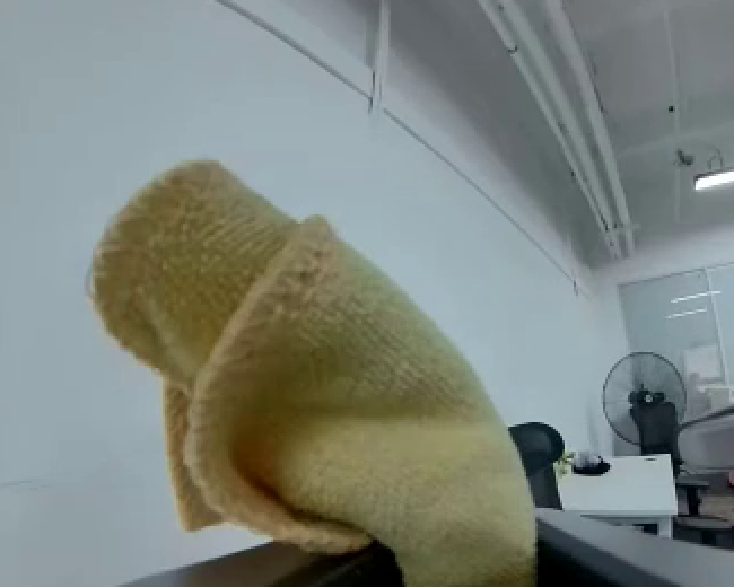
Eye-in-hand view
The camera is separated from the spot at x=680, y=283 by 271.8cm.
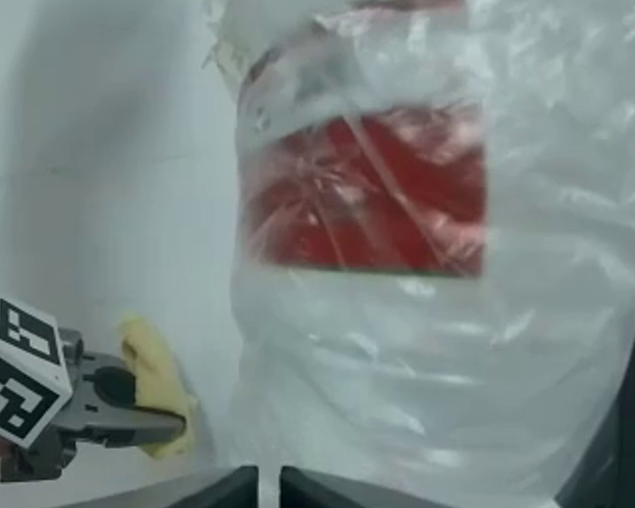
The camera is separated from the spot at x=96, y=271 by 28.1cm.
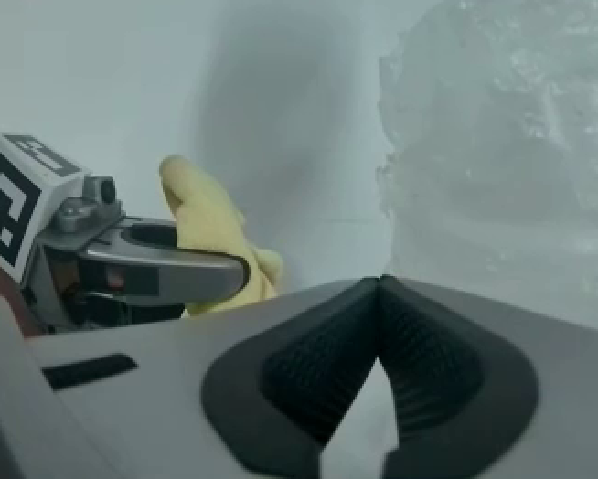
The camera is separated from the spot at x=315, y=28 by 30.4cm.
